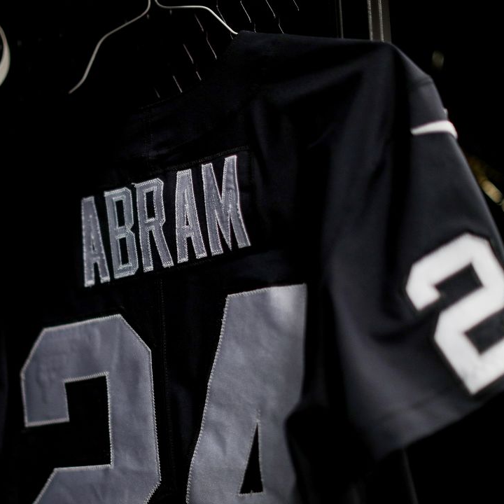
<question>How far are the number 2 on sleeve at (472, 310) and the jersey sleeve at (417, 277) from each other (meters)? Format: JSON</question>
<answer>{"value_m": 0.042}</answer>
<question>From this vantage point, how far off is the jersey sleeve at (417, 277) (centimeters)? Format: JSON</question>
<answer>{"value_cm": 68.1}</answer>
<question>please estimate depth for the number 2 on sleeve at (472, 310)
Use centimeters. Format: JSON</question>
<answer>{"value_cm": 67.0}</answer>
